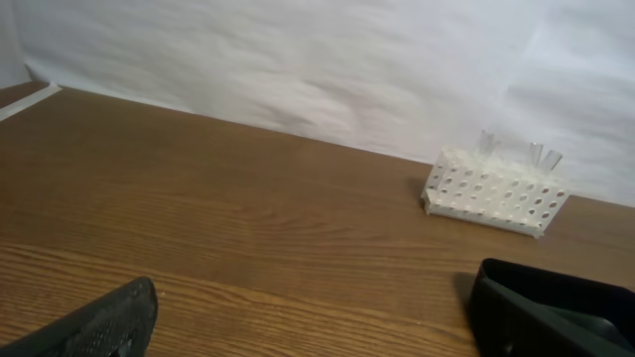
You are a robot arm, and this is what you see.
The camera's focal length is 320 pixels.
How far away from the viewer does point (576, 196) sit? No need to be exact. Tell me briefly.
64 cm from the camera.

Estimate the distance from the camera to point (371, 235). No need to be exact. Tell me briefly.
Maybe 41 cm.

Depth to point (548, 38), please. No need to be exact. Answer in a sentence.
It's roughly 52 cm from the lens.

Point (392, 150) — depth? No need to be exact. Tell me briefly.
About 64 cm.

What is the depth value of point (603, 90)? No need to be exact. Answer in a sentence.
The camera is 55 cm from point (603, 90).

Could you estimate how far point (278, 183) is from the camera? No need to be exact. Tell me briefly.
Maybe 48 cm.

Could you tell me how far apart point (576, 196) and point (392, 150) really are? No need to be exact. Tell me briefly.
Roughly 39 cm.

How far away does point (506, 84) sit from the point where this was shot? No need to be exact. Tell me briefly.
56 cm or so.

